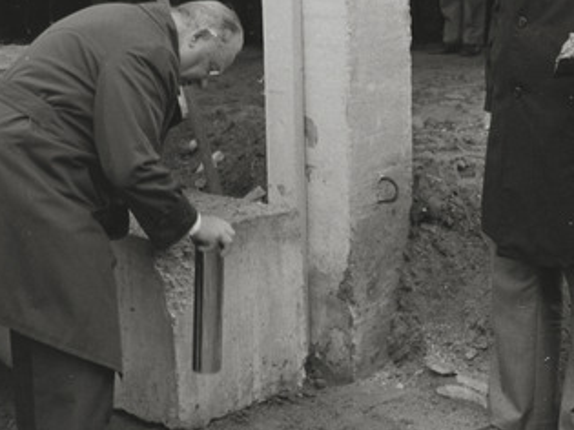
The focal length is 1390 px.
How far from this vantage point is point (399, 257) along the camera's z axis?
6229mm

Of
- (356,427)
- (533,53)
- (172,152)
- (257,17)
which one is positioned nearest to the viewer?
(533,53)

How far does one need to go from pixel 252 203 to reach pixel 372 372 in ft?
3.02

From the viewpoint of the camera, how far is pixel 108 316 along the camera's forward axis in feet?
16.0

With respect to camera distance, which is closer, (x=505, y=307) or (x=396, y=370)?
(x=505, y=307)

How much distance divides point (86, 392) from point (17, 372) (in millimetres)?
404

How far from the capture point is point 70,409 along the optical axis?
4.89 m

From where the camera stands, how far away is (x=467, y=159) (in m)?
6.42

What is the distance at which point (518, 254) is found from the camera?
4.84m

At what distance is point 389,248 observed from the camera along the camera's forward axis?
6163mm

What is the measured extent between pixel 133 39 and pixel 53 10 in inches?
290

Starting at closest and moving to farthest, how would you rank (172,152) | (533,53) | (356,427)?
(533,53)
(356,427)
(172,152)

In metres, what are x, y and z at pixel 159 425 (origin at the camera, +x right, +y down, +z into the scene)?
(-0.51, 0.85, 5.79)

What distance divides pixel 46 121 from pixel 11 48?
2032 millimetres

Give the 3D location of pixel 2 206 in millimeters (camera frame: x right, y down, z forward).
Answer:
(-943, -31, 4794)

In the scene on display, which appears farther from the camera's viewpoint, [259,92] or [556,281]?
[259,92]

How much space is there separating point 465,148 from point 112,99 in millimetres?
2387

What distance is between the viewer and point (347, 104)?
5.85m

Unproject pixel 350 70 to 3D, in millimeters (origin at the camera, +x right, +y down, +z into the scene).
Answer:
(266, -605, 5808)

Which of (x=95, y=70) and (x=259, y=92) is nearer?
(x=95, y=70)

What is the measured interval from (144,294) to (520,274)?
5.15ft

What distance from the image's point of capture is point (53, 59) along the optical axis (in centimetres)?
490

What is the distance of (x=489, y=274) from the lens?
20.0ft
